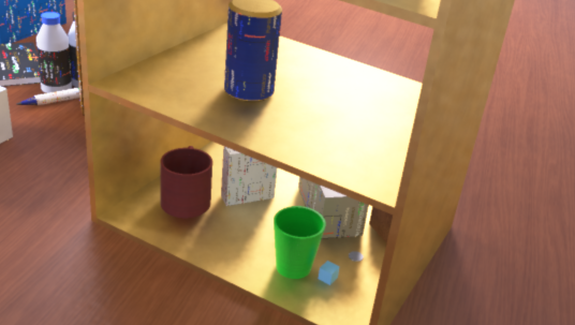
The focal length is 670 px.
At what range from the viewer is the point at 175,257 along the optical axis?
0.935m

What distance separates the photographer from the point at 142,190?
3.449 ft

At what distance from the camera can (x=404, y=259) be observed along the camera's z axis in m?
0.806

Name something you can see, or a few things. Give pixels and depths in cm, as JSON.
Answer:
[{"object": "cup", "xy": [293, 248], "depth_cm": 87.6}, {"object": "can", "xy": [252, 47], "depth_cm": 83.0}, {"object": "block", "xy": [328, 272], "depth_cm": 90.2}]

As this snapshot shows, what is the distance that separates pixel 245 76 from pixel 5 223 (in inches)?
16.01

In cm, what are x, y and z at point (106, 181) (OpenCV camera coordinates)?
(-25.4, 2.7, 97.6)

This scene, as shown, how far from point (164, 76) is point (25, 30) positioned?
71.1cm

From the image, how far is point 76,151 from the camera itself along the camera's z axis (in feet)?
3.745

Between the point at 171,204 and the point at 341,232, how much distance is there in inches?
9.88

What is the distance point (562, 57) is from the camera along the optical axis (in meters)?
1.735

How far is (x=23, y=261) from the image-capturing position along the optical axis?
915mm

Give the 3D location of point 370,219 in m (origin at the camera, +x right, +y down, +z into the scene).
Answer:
(0.127, 0.087, 1.022)

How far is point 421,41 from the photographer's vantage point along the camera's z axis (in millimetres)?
1723

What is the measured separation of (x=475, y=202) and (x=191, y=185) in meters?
0.481

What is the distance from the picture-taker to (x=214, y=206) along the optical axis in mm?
1033
